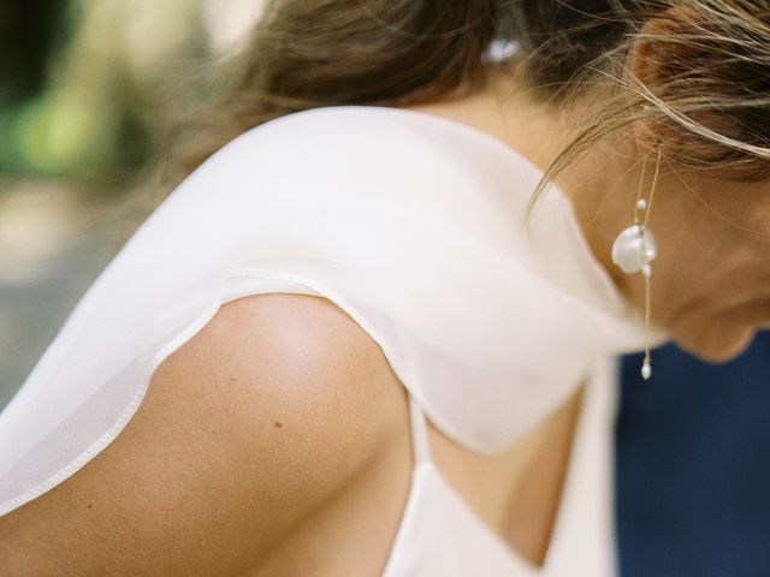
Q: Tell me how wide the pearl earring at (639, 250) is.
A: around 16 mm
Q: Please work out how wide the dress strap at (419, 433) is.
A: around 6 mm
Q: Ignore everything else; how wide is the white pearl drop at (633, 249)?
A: around 15 mm
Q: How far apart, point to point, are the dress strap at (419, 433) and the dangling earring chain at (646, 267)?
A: around 104 mm
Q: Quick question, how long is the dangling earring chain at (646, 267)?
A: around 84 mm
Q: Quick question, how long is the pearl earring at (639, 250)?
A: around 78 mm
